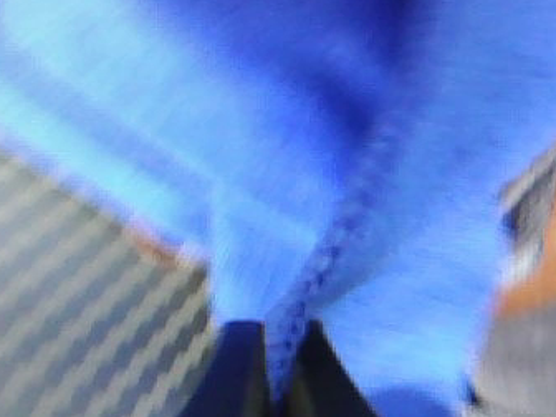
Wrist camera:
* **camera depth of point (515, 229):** 220 millimetres
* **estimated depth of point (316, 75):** 191 millimetres
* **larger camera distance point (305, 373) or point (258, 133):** point (258, 133)
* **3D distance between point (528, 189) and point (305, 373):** 136 millimetres
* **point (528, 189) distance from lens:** 218 millimetres
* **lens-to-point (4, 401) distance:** 214 millimetres
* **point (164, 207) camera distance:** 232 millimetres
